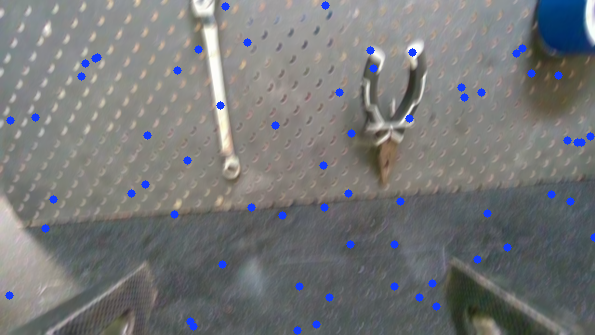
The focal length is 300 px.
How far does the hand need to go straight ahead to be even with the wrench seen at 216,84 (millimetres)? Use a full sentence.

The wrench seen at 216,84 lies ahead of the gripper tips, along the gripper axis, by 242 mm.

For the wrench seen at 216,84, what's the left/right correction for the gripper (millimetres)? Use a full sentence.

Lining my fingers up with the wrench seen at 216,84 takes a sideways move of 94 mm to the left.

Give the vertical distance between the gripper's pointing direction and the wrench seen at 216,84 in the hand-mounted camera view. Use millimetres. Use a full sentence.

To bring the jaws onto the wrench seen at 216,84 vertically in the wrist view, the gripper should travel 13 mm up.

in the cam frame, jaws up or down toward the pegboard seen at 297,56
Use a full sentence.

For pointing at the pegboard seen at 297,56, the required shift in the wrist image is up.

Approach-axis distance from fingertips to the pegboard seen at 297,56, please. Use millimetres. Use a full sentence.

The along-axis distance from the fingertips to the pegboard seen at 297,56 works out to 255 mm.

